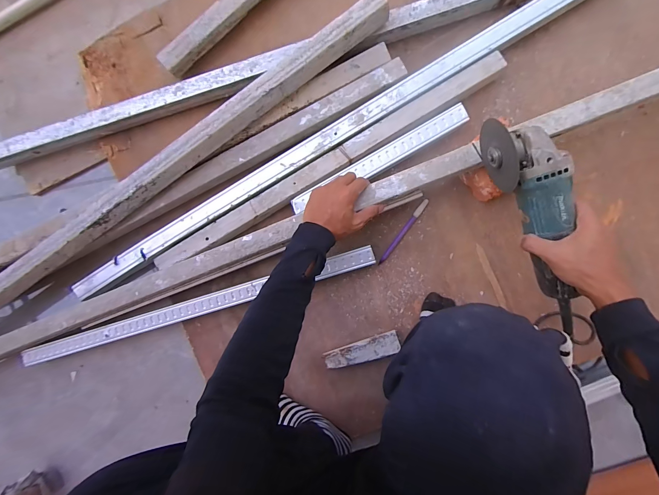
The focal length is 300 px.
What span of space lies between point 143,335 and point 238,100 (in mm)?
498

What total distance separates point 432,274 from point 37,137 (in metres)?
0.802

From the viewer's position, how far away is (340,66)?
52.3 centimetres

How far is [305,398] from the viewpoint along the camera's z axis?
1.935 ft

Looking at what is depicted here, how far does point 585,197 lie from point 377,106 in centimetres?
41.2

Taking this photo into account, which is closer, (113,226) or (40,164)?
(113,226)

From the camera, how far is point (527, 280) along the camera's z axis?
0.551 metres

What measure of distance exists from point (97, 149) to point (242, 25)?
384 mm

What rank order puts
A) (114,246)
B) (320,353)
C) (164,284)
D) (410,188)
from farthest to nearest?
(114,246), (320,353), (164,284), (410,188)

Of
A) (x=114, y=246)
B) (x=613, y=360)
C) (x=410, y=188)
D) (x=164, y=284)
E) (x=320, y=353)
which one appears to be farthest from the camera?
(x=114, y=246)

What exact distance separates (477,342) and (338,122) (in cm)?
45.0

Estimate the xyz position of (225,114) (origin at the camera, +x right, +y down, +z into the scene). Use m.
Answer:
(-0.177, -0.227, 0.503)

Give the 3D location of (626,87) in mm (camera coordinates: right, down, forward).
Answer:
(441, -238, 439)

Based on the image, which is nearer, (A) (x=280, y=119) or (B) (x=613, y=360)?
(B) (x=613, y=360)

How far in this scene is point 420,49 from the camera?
56.1 centimetres

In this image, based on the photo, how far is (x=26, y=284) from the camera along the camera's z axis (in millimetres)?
567

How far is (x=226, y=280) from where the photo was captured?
0.598m

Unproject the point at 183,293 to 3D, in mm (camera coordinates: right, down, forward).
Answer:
(-295, 93, 598)

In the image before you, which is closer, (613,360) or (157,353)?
(613,360)

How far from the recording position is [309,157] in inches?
21.11

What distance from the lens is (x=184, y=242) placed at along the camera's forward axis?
0.566m

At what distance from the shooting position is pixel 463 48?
0.501 metres

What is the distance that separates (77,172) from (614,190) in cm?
104.1
